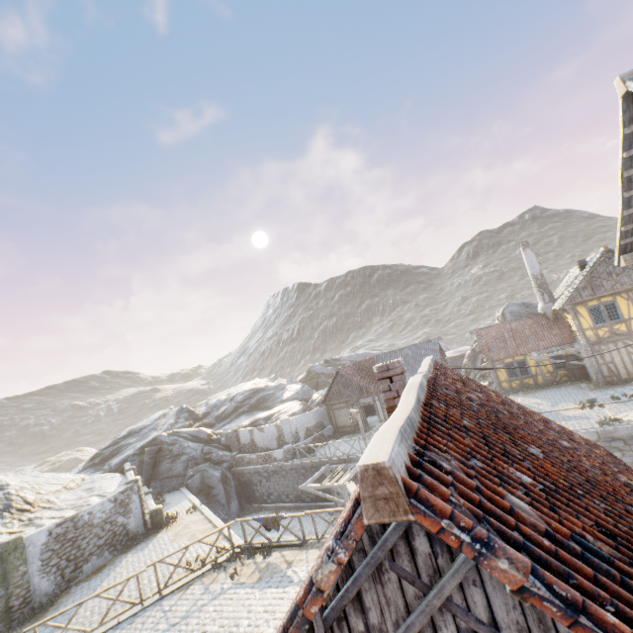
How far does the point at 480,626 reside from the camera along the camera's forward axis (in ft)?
7.09

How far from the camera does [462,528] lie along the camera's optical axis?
166 centimetres

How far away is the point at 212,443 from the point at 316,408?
1072cm

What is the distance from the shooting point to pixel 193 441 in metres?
30.1

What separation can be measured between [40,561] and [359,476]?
2036 centimetres

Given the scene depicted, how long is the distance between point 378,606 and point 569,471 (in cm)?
290

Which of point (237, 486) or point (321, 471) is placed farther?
point (237, 486)

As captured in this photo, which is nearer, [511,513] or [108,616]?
[511,513]

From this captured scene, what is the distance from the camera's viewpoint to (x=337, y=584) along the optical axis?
255 cm

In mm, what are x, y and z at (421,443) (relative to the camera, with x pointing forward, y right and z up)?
(2475, 824, -994)

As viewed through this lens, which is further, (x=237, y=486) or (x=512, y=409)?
(x=237, y=486)

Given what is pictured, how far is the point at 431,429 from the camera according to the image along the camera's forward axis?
297 centimetres

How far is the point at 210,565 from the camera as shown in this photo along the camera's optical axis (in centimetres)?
1312

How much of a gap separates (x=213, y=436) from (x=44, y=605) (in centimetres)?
1835

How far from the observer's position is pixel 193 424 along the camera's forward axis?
3712cm

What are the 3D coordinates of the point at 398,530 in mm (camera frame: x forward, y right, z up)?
(2365, 610, -1600)

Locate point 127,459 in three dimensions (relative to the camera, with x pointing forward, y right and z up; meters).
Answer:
(29.94, -17.92, -13.52)

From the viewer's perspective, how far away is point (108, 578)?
14656mm

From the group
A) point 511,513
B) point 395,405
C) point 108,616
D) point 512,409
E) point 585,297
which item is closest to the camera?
point 511,513

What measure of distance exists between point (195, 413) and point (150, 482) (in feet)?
37.7

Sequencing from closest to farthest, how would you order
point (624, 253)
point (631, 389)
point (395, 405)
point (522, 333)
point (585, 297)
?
1. point (395, 405)
2. point (624, 253)
3. point (631, 389)
4. point (585, 297)
5. point (522, 333)

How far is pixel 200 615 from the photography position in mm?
10320

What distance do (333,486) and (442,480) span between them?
19085 millimetres
